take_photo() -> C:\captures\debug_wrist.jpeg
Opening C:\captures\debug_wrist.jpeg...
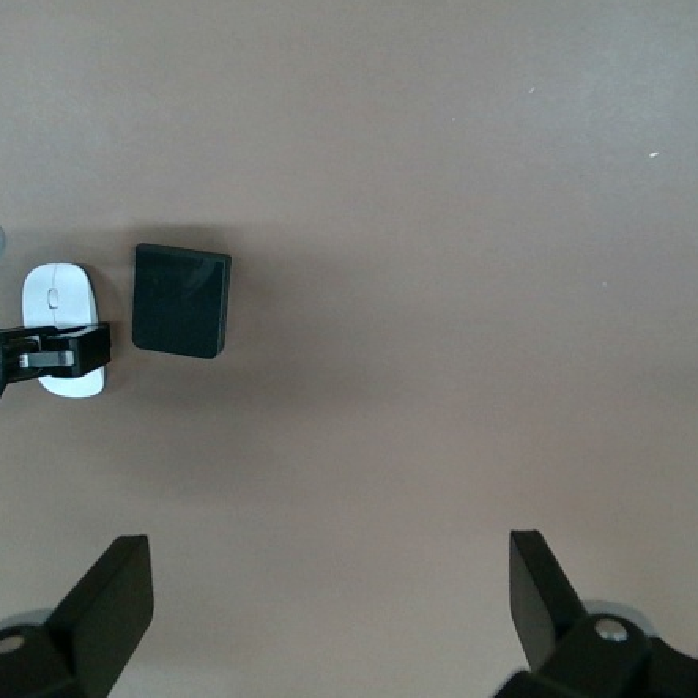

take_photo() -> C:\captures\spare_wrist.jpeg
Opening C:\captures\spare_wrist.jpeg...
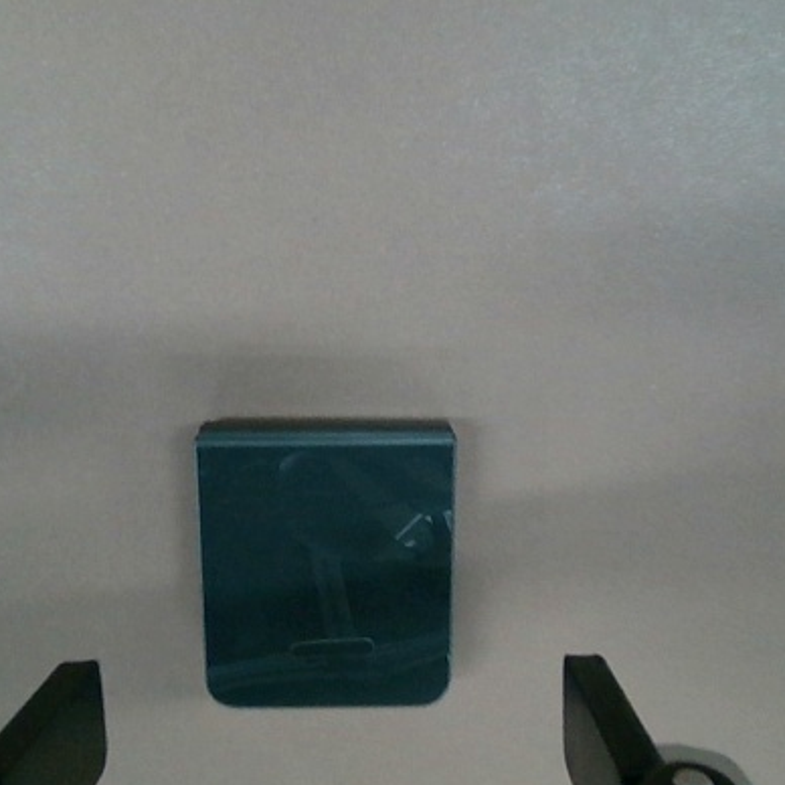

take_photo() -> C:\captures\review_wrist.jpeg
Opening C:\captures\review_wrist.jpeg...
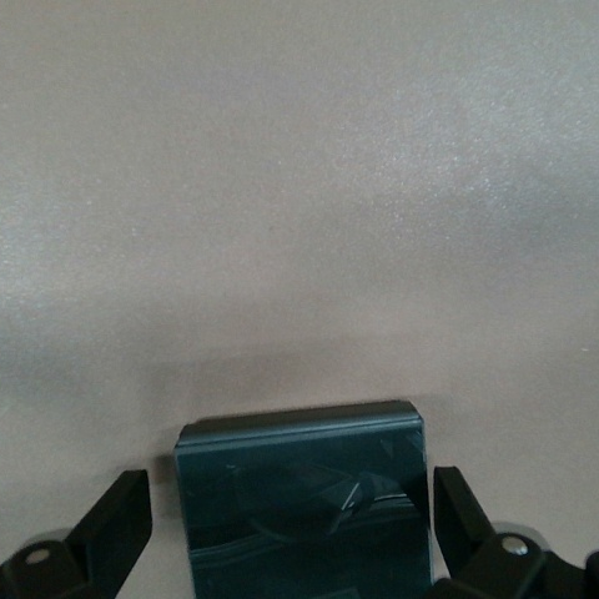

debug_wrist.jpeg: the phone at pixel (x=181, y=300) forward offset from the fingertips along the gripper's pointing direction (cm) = 31.2
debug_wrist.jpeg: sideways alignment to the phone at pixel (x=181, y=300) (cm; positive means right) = -13.1
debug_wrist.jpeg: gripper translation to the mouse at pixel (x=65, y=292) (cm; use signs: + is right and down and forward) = (-22.7, -4.7, 32.4)
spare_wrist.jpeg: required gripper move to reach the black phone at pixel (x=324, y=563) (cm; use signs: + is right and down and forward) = (-0.5, -0.6, 5.1)
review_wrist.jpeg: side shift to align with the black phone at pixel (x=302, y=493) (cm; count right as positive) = 0.5
